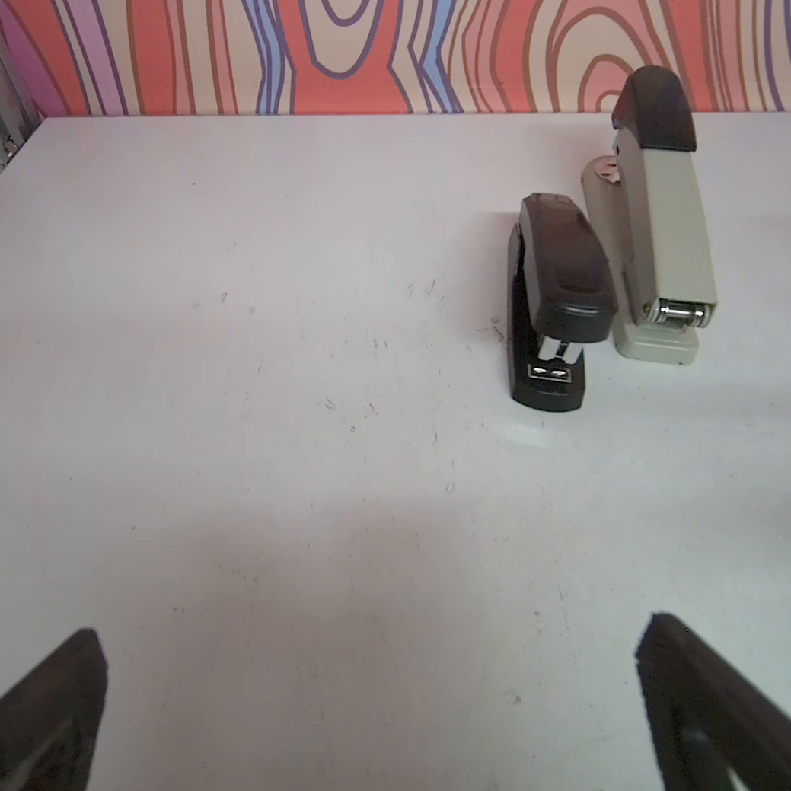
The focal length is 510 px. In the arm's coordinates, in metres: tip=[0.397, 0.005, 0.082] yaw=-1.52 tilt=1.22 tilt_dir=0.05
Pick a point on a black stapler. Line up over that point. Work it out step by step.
Black stapler: pixel (559, 279)
Going straight down, the gripper lands at: (351, 733)
Offset right in the picture: about 0.078 m
Offset up in the picture: about 0.125 m
Picture right, in the arm's axes = (cos(yaw), sin(yaw)) = (cos(-1.52), sin(-1.52)) = (0.051, -0.999)
Picture up, in the arm's axes = (-sin(yaw), cos(yaw)) = (0.999, 0.051)
Move = offset right * picture right + offset up * picture up = 0.078 * (0.051, -0.999) + 0.125 * (0.999, 0.051) = (0.129, -0.072) m
Goal = tip + move = (0.397, 0.005) + (0.129, -0.072) = (0.526, -0.067) m
Length of the move = sqrt(0.129^2 + (-0.072)^2) = 0.148 m
Lined up already (within 0.02 m)? 0.148 >= 0.02, so no
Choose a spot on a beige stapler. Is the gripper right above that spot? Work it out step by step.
Beige stapler: pixel (640, 188)
Going straight down, the gripper lands at: (351, 733)
Offset right in the picture: about 0.136 m
Offset up in the picture: about 0.193 m
Picture right, in the arm's axes = (cos(yaw), sin(yaw)) = (cos(-1.52), sin(-1.52)) = (0.051, -0.999)
Picture up, in the arm's axes = (-sin(yaw), cos(yaw)) = (0.999, 0.051)
Move = offset right * picture right + offset up * picture up = 0.136 * (0.051, -0.999) + 0.193 * (0.999, 0.051) = (0.200, -0.126) m
Goal = tip + move = (0.397, 0.005) + (0.200, -0.126) = (0.597, -0.121) m
Length of the move = sqrt(0.200^2 + (-0.126)^2) = 0.236 m
Lined up (within 0.02 m)? 0.236 >= 0.02, so no
